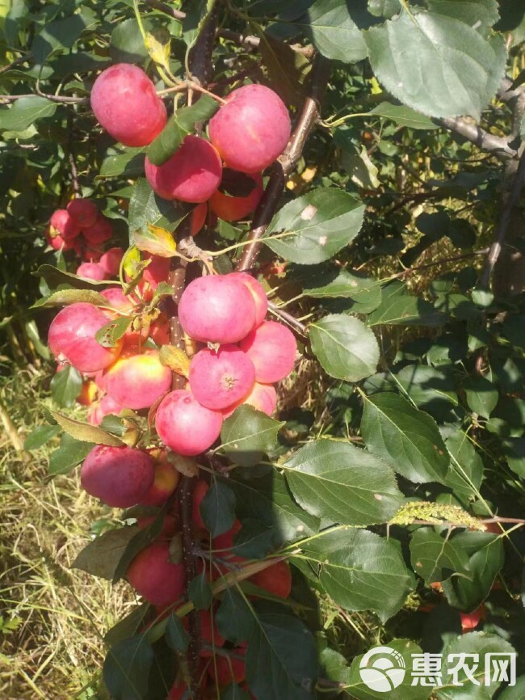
For a 5 centimetres opening, is the crab apple located at (x=250, y=128) narrow enough? Return a boolean.

True

Work out how far the crab apple located at (x=250, y=128) is from the green leaf located at (x=435, y=63). A rough figure will do. Don't use digits.

Nine centimetres.

What's the physical length of the green leaf located at (x=435, y=63)? A rough figure will do. Don't use digits.

Six centimetres.

Give me the depth of the crab apple located at (x=250, y=128). A rough figure will do. Don't use digits.

Forty-one centimetres.

